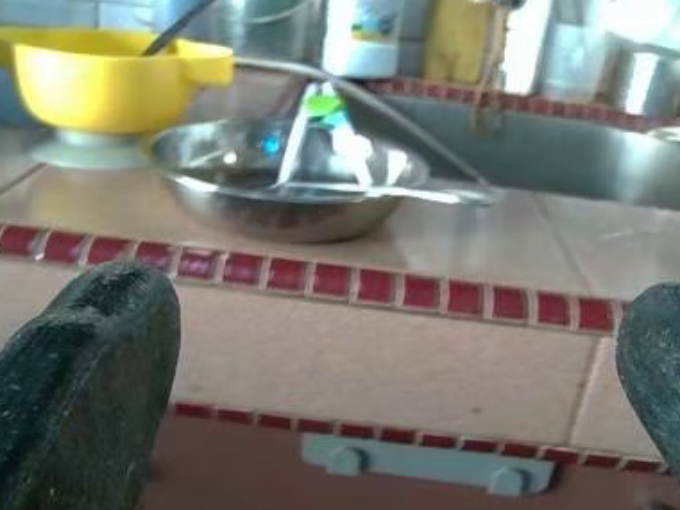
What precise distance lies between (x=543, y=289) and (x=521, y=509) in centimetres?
17.0

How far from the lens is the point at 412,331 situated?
0.316 meters

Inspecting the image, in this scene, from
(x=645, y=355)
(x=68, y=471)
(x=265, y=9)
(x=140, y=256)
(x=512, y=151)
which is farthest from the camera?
(x=512, y=151)

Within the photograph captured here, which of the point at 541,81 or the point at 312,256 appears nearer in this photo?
the point at 312,256

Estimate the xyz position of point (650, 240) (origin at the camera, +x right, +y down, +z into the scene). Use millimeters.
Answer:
(173, -8, 396)

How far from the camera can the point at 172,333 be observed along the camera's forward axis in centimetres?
9.8

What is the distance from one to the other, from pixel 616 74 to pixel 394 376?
59.4 centimetres

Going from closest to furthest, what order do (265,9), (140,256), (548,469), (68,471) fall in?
(68,471) < (140,256) < (548,469) < (265,9)

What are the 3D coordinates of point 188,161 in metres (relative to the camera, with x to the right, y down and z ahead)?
(-0.079, -0.049, 0.376)

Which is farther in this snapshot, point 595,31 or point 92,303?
point 595,31

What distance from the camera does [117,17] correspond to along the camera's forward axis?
82.6cm

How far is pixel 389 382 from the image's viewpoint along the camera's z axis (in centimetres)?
32.8

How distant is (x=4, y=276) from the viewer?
1.037 ft

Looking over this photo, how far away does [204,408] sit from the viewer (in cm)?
34.1

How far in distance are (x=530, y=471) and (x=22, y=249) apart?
0.961 ft

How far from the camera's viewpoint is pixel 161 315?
0.094m

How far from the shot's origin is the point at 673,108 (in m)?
0.761

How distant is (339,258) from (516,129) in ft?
1.632

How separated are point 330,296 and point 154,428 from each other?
0.223 metres

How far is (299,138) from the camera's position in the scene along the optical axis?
1.346 ft

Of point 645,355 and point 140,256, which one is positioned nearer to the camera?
point 645,355

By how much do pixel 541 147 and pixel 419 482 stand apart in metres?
0.466

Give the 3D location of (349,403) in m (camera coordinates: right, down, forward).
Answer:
(0.005, 0.069, 0.334)
